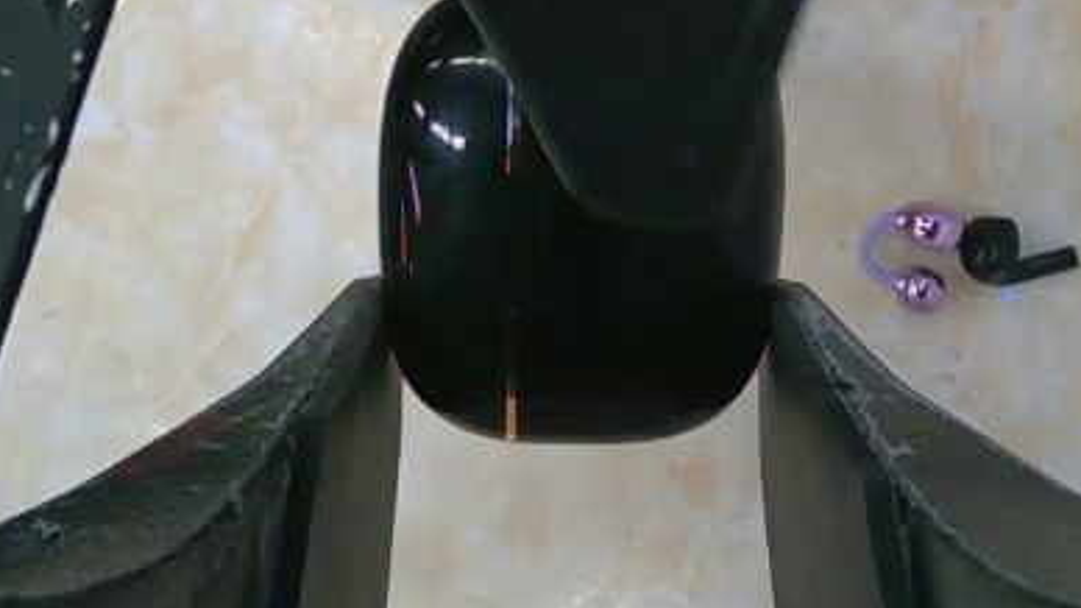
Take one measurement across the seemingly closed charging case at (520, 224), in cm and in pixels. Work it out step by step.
Real size ≈ 4.4 cm
Opposite edges: (381, 205), (775, 259)
Apparent size = √((775 - 381)² + (259 - 205)²) = 398 px
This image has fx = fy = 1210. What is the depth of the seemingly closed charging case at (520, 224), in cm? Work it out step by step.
Depth = focal length · real size / apparent size = 1210 · 4.4 / 398 = 13.4 cm
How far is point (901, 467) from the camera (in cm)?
9.0
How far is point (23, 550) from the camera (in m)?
0.073
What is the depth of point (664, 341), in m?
0.132
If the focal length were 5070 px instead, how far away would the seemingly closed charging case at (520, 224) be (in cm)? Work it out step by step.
Depth = focal length · real size / apparent size = 5070 · 4.4 / 398 = 56.1 cm
